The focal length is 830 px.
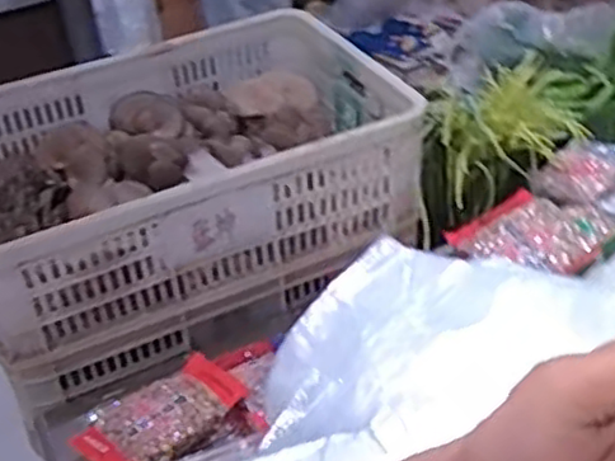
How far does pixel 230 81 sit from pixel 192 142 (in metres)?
0.148

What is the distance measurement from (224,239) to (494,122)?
0.395m

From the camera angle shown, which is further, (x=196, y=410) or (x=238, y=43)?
(x=238, y=43)

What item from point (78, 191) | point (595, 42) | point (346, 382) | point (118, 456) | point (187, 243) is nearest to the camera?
point (346, 382)

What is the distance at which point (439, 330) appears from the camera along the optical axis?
2.141ft

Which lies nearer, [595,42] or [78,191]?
[78,191]

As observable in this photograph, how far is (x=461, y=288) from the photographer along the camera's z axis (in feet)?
2.246

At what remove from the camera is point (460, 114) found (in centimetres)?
114.3

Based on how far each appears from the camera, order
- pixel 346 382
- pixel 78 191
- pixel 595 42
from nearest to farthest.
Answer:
pixel 346 382 < pixel 78 191 < pixel 595 42

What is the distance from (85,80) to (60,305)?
37.8 cm

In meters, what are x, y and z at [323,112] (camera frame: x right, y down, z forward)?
(0.023, -0.175, 1.231)

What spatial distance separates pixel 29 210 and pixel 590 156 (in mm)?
784

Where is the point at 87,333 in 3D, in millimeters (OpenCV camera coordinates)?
(-264, 123, 977)

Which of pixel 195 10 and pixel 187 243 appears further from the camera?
pixel 195 10

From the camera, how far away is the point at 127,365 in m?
1.021

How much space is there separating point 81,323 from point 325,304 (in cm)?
37.2

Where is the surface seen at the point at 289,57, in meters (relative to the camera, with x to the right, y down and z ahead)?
(-0.029, -0.265, 1.271)

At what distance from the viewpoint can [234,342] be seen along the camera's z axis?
41.95 inches

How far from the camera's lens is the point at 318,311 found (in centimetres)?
72.5

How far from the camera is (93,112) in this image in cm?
118.8

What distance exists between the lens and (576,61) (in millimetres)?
1448

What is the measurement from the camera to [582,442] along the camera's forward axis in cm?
26.8

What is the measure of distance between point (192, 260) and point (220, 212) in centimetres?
7.0
